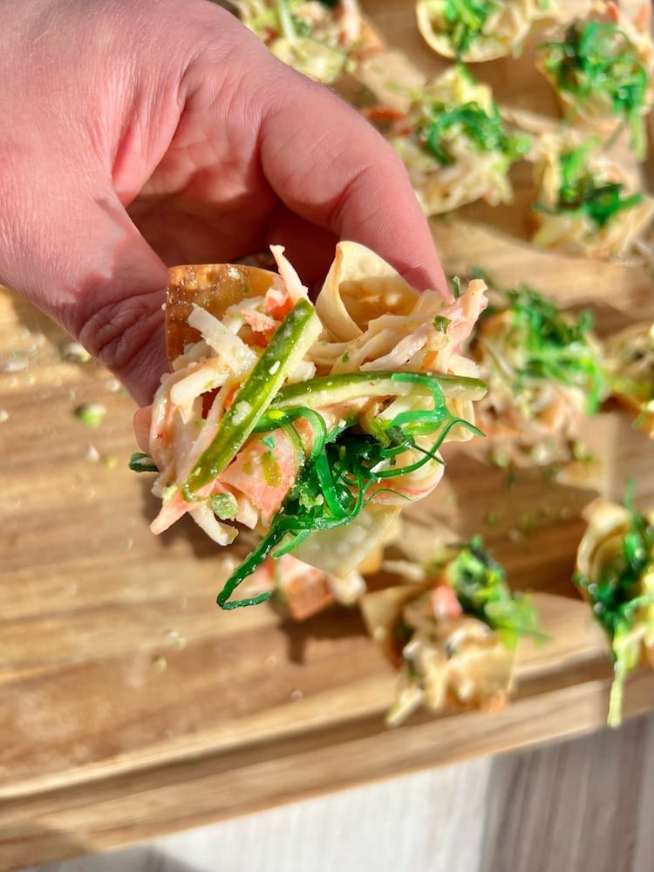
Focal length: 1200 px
Distance of the green cucumber strip @ (x=373, y=388) from the lens (cm)? It's about 20.0 centimeters away.
Tell me if pixel (x=92, y=252) is farther away than pixel (x=620, y=737). no
When you look at this photo, can you tell me which of the two, the blurred background appetizer @ (x=450, y=630) or pixel (x=111, y=242), is positioned farther away from the camera that took it? It's the blurred background appetizer @ (x=450, y=630).
Distance of pixel (x=432, y=555) from camera < 14 centimeters? no
